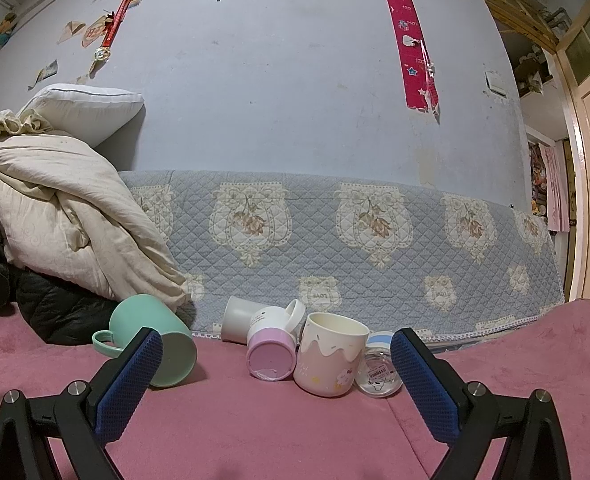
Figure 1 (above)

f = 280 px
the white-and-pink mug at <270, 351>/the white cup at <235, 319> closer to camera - The white-and-pink mug.
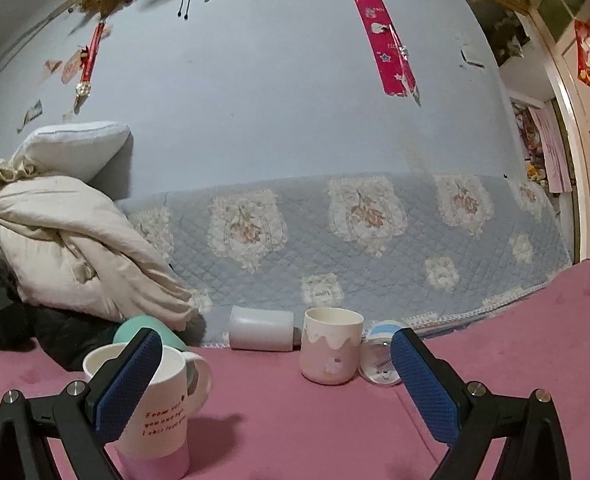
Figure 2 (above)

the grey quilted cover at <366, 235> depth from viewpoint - 606 mm.
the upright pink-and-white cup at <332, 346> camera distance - 317 mm.
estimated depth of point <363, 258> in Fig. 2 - 592 mm.
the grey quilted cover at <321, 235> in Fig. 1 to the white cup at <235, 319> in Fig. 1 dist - 276 mm.
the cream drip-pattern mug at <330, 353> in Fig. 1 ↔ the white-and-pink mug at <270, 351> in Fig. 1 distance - 75 mm.
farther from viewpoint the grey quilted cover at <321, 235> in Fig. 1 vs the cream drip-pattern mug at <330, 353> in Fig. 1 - The grey quilted cover.
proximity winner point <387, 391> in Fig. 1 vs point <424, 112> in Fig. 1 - Point <387, 391> in Fig. 1.
